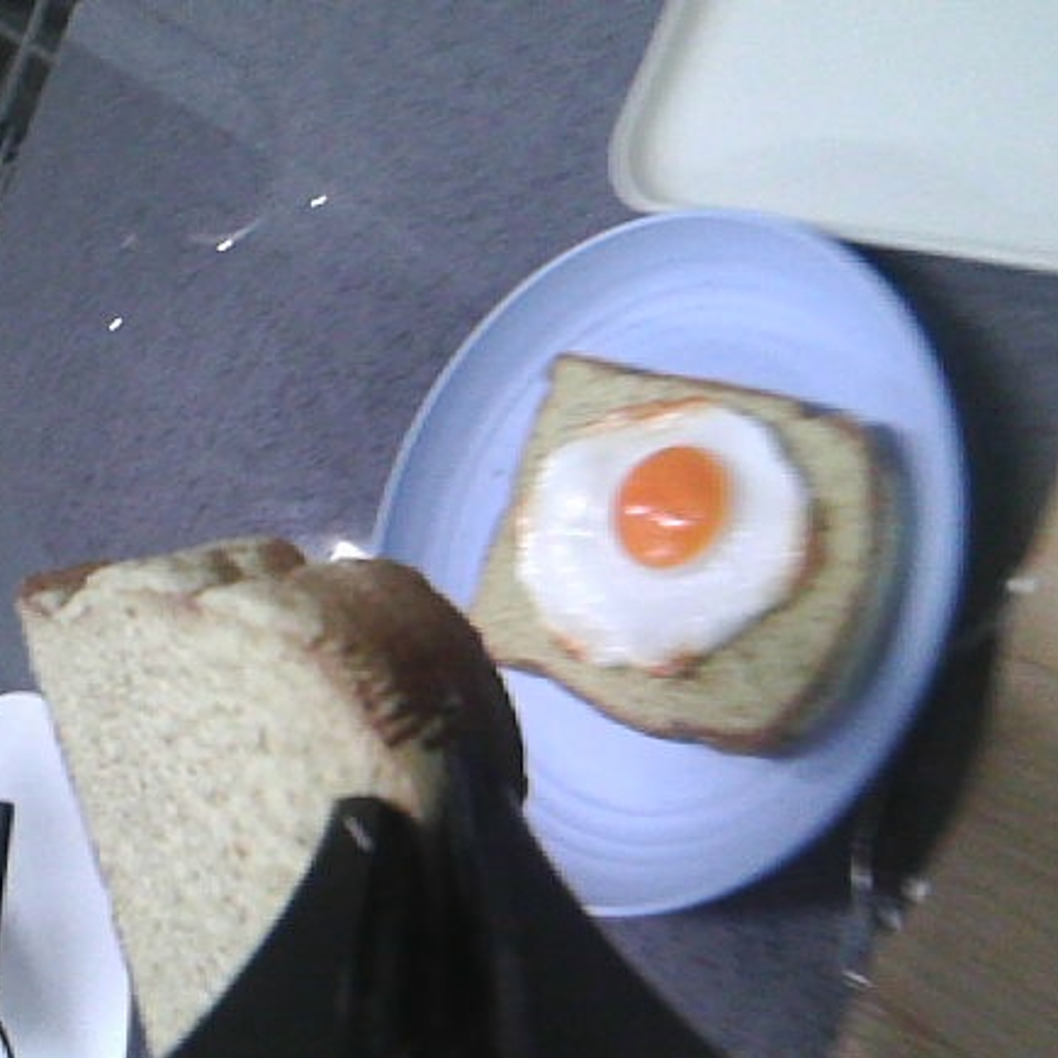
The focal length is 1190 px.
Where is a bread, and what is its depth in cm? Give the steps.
Pixel: (747, 699)
Edge pixels: (642, 731), (742, 391)
Span in pixels = sqrt((742 - 642)^2 + (731 - 391)^2) = 354 px
Actual span ≈ 10.3 cm
Distance from the camera = focal length * actual span / span in pixels = 1190 * 10.3 / 354 = 34.6 cm
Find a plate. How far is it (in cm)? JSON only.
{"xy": [650, 825], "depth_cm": 35.2}
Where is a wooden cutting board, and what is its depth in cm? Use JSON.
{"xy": [1020, 1034], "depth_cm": 25.9}
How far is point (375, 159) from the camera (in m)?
0.589
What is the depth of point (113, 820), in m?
0.179
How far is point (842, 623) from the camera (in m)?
0.304
